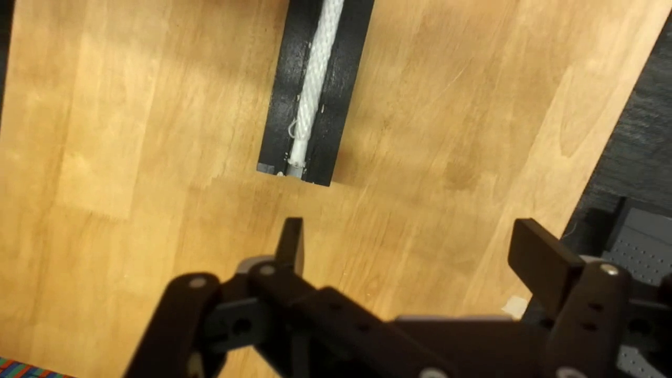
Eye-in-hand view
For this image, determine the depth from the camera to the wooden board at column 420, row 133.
0.395 meters.
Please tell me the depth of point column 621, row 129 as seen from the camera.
1.140 meters.
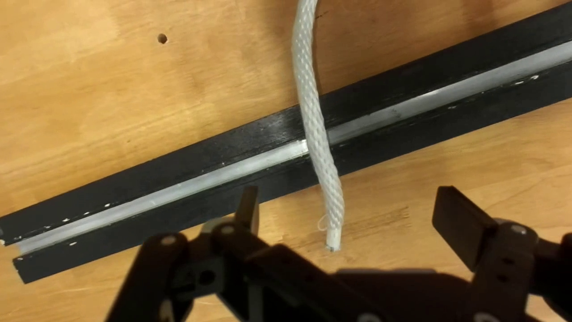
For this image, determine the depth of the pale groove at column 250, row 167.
0.276 meters.
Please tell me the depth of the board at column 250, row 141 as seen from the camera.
0.270 meters.
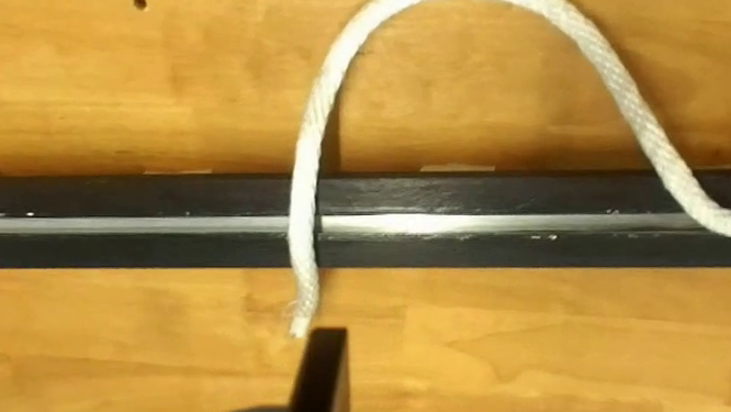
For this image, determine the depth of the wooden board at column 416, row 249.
0.553 meters.
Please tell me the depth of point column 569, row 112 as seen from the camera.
0.553 meters.
